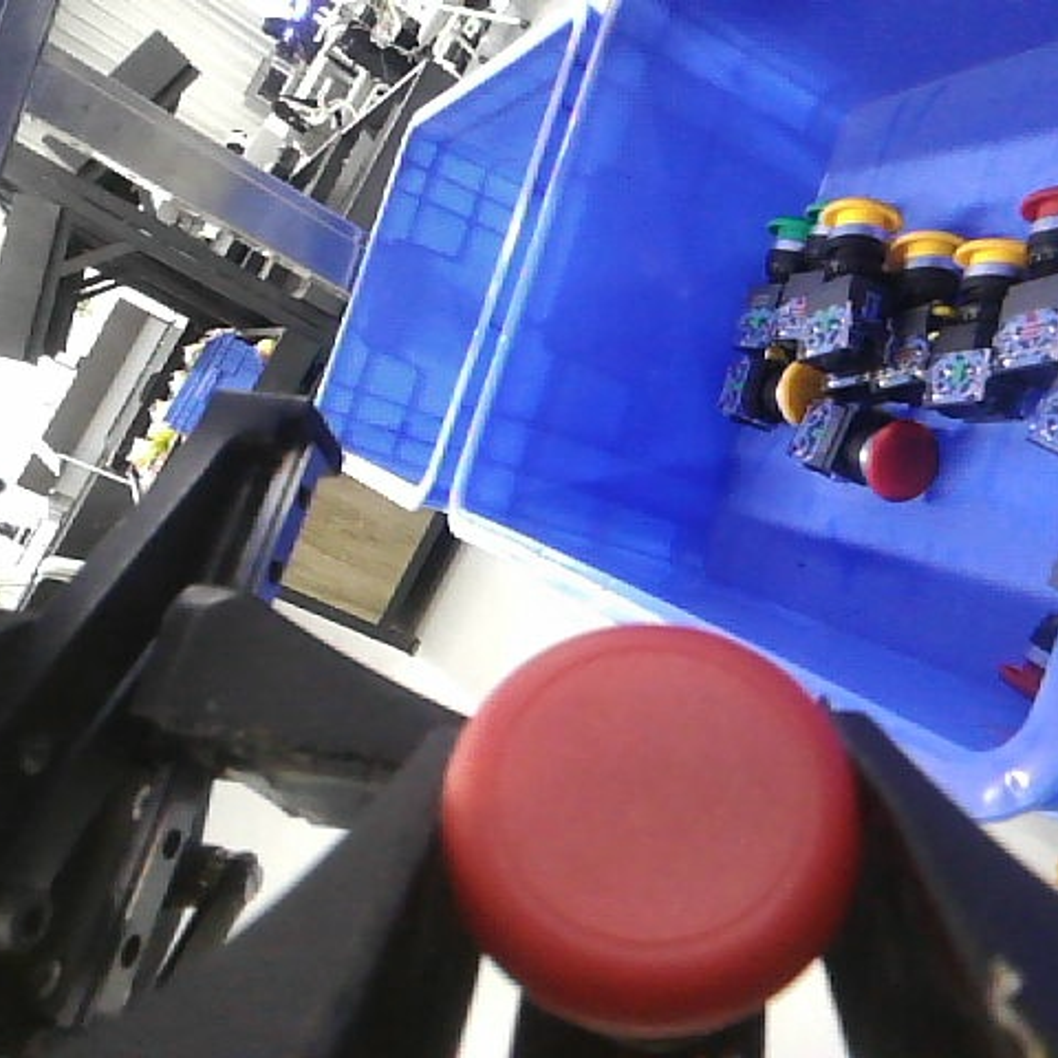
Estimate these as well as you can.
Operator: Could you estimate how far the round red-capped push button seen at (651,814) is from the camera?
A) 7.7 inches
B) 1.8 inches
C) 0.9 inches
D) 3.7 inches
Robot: D)
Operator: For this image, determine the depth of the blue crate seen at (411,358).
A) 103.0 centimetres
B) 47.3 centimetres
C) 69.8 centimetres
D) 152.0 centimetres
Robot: A)
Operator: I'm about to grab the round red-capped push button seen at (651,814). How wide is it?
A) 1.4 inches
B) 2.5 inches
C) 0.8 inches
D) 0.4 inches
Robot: A)
